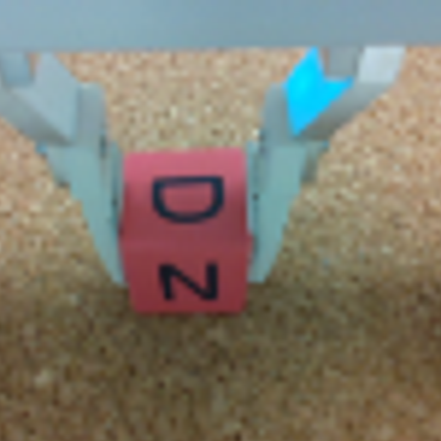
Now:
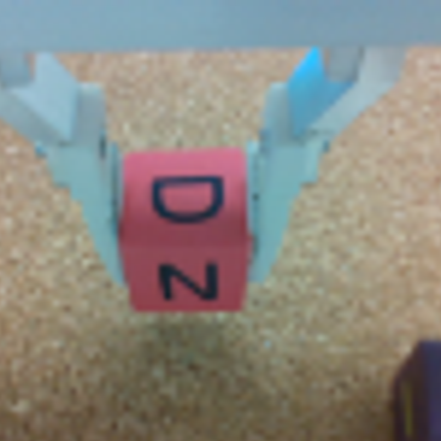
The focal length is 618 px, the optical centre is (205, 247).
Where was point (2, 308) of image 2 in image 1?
[0, 267]
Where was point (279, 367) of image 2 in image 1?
[339, 291]
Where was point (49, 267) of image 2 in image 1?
[48, 213]
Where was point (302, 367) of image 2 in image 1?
[367, 287]
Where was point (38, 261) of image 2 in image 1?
[33, 208]
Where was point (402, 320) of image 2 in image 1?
out of view
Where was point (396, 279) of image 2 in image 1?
out of view
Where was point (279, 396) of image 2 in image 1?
[346, 324]
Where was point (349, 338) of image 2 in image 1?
[415, 247]
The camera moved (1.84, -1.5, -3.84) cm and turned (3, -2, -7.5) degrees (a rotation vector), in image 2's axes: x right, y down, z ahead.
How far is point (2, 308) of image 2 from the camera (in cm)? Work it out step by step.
Same point in image 1: (0, 267)
Lens distortion: small
With the camera's turn undone = (0, 267) rotated by (-3, 2, 7.5) degrees = (20, 274)
Disparity in y = 274 - 308 = -34 px
Pixels from centre = 274 - 247 = 27 px
Depth = (focal length × move down - pixels from centre × move ahead) / disparity = (618 × (-1.5) - 27 × (-3.84)) / (-34) = (-927 - (-103.68)) / (-34) = -823.32 / (-34) = 24.2 cm
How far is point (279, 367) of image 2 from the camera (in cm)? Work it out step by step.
Same point in image 1: (339, 291)
Lens distortion: small
With the camera's turn undone = (339, 291) rotated by (-3, 2, 7.5) degrees = (353, 343)
Disparity in x = 353 - 279 = 74 px
Pixels from centre = 353 - 205 = 148 px
Depth = (focal length × move right - pixels from centre × move ahead) / disparity = (618 × 1.84 - 148 × (-3.84)) / 74 = (1137.12 - (-568.32)) / 74 = 1705.44 / 74 = 23.0 cm
